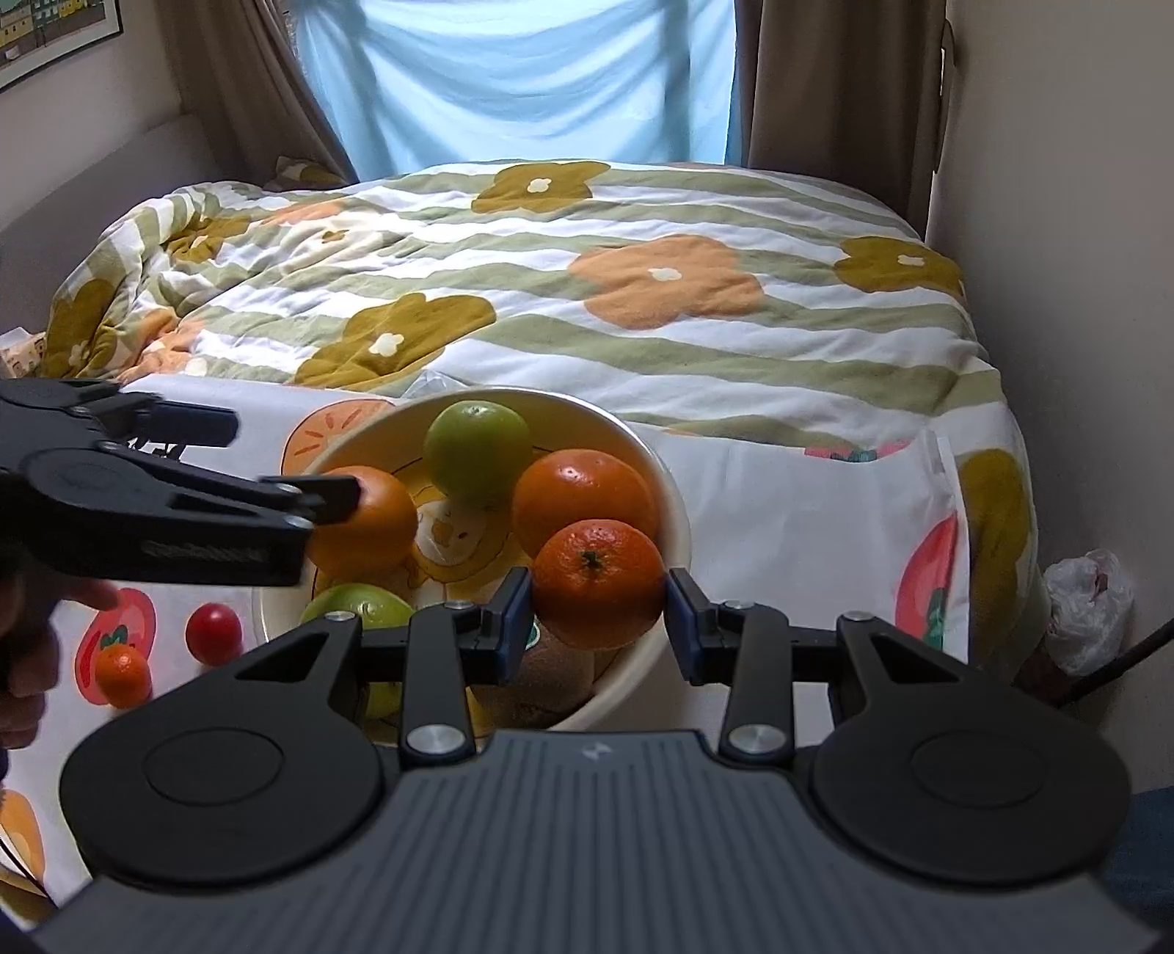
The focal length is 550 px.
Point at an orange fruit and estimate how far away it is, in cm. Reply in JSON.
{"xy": [596, 574], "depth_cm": 12.4}
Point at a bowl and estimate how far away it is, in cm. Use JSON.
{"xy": [389, 442], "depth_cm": 28.9}
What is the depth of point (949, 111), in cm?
86.2
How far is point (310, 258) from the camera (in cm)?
96.4
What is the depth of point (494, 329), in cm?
70.3
